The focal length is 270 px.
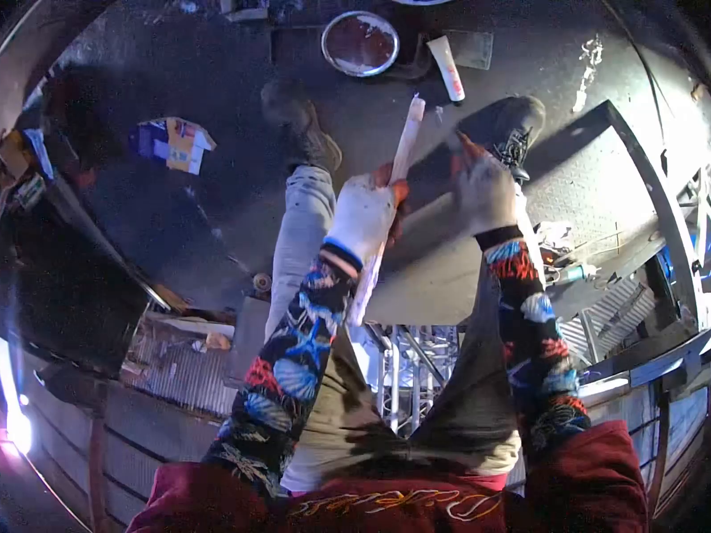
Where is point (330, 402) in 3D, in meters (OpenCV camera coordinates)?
(-0.035, 0.204, 0.373)

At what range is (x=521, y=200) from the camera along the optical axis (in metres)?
0.537

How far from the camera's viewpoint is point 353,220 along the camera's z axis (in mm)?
309

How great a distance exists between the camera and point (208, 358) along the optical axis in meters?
3.911

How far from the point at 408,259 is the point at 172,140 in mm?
1058

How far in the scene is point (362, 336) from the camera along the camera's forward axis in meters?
3.632

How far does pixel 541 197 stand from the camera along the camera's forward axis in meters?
0.754

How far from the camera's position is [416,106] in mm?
360

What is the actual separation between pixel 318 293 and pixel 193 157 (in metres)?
0.716

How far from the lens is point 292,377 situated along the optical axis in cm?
28.5

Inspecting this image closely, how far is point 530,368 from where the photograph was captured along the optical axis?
0.273 meters

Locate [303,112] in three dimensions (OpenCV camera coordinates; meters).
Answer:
(-0.124, -0.385, 0.593)

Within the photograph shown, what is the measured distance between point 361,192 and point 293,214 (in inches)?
10.13

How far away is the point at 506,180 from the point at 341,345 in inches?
13.69

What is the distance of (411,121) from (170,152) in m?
0.749

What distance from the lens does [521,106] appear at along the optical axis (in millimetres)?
480

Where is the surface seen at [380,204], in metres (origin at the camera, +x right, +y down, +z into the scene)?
(0.029, -0.073, 0.315)
